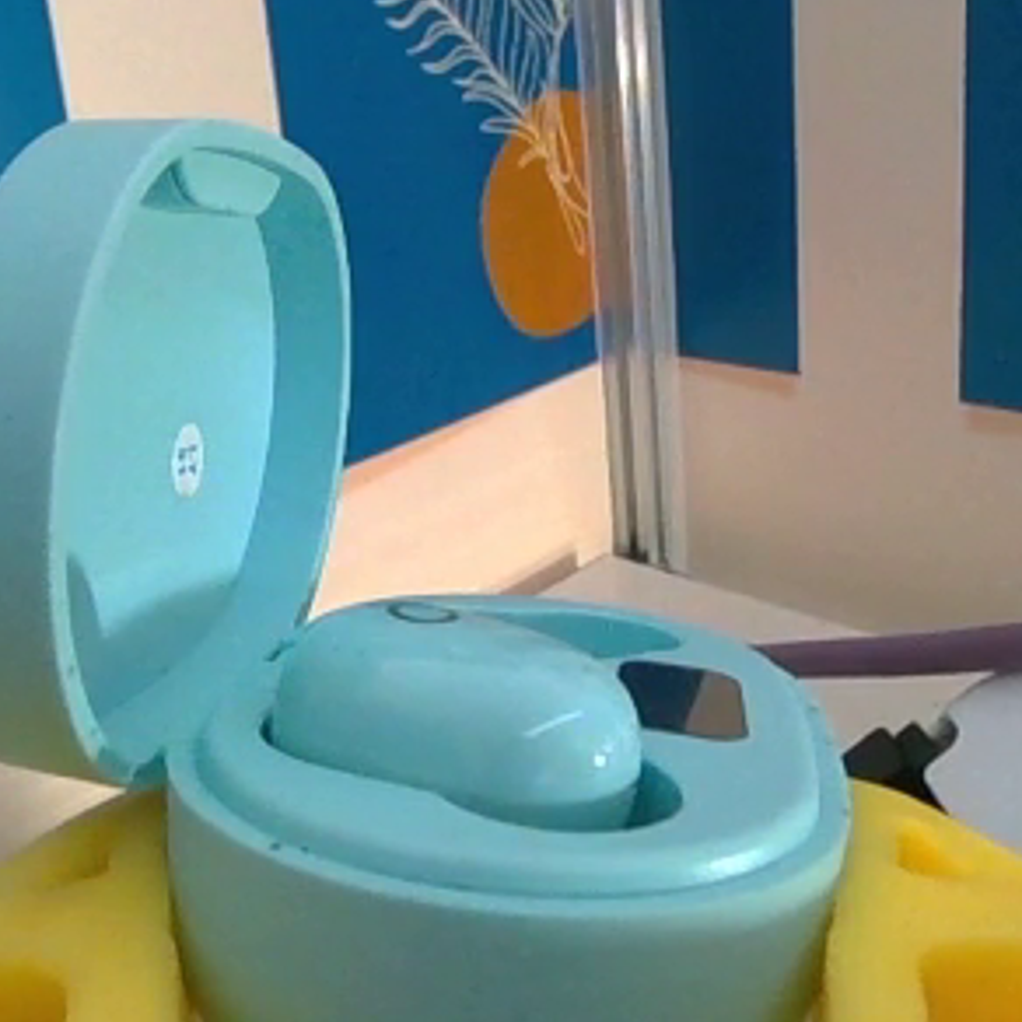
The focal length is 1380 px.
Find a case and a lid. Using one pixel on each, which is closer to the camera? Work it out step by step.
Case: at (491, 932), depth ≈ 6.2 cm
Lid: at (124, 460), depth ≈ 9.1 cm
Comparison: 6.2 < 9.1
Answer: case
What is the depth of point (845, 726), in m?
0.728
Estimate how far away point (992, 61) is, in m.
0.764
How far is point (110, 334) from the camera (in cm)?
8.7
